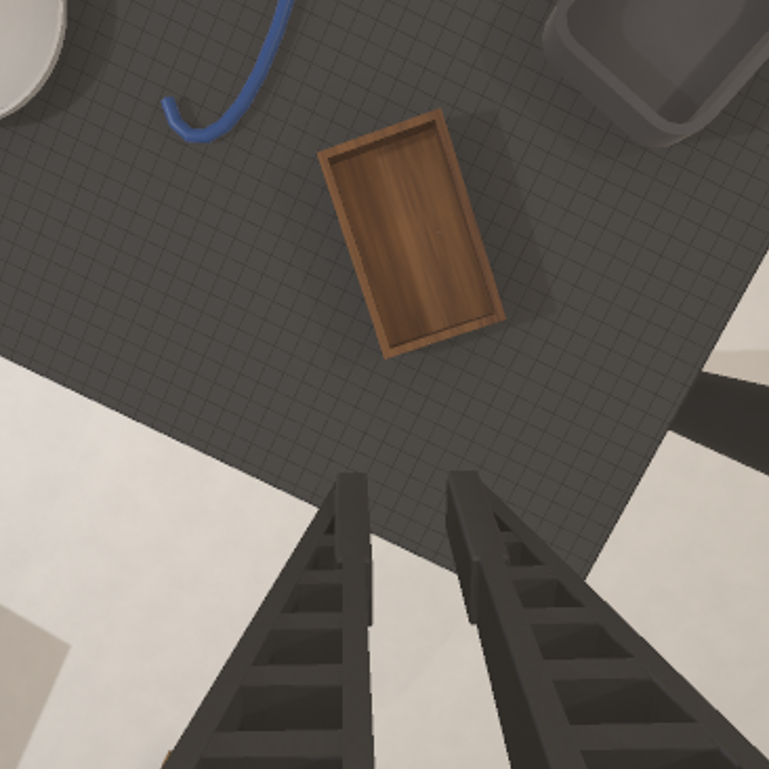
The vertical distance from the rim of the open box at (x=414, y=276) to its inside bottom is 0.7 inches.
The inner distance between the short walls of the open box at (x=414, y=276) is 3.6 inches.
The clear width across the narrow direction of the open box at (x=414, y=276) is 2.0 inches.
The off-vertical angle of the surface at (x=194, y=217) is 90°.
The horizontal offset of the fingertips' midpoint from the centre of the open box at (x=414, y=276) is 2.6 inches.
